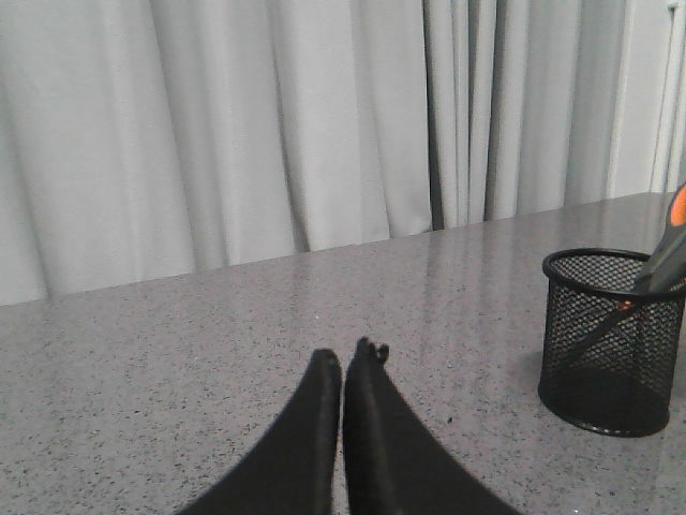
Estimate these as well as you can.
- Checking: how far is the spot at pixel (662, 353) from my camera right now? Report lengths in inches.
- Close to 12.9 in.
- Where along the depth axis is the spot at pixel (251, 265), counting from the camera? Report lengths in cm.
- About 65.3 cm.
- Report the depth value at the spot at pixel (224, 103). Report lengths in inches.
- Maybe 23.7 in.
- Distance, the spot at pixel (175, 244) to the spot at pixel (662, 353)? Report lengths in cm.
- 48.7 cm
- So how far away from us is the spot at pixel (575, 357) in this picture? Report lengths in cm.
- Maybe 34.5 cm.
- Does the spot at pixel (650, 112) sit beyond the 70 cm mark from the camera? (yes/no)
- yes
